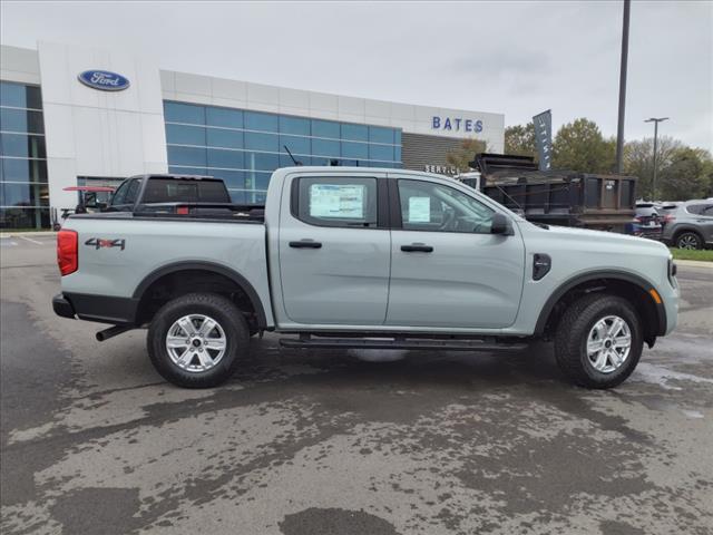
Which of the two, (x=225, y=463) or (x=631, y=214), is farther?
(x=631, y=214)

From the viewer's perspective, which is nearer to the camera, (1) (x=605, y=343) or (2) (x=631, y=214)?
(1) (x=605, y=343)

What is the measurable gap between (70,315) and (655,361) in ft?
19.1

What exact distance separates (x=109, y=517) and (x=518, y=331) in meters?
3.36

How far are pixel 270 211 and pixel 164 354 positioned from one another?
1.53m

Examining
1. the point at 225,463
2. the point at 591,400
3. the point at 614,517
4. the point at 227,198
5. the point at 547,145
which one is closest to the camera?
the point at 614,517

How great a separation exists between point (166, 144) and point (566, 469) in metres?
35.6

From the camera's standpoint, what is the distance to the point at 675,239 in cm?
1764

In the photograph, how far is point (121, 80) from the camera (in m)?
33.0

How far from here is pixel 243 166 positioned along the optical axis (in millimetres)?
36781

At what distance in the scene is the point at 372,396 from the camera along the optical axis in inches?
181

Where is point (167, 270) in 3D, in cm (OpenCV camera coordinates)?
(-161, 2, 461)

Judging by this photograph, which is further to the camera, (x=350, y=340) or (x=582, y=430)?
(x=350, y=340)

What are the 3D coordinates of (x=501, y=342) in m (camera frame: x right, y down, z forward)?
(1.30, 0.67, 4.82)

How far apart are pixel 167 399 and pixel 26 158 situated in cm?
3326

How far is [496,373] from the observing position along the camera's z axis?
17.3 feet

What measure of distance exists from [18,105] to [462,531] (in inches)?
1458

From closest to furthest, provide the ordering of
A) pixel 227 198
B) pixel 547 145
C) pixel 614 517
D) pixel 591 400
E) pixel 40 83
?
pixel 614 517
pixel 591 400
pixel 227 198
pixel 547 145
pixel 40 83

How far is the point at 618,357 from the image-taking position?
4.75 meters

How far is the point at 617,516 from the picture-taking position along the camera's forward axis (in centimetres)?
285

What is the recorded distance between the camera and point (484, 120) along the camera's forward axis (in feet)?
159

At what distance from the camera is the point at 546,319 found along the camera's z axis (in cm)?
468

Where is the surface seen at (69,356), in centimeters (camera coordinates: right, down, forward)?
(-315, 97, 594)
